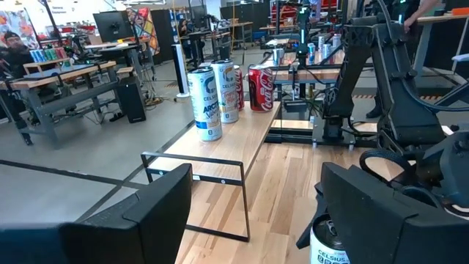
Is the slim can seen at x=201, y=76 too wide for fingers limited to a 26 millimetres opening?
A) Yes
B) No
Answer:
A
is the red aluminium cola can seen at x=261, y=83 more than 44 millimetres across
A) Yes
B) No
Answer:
A
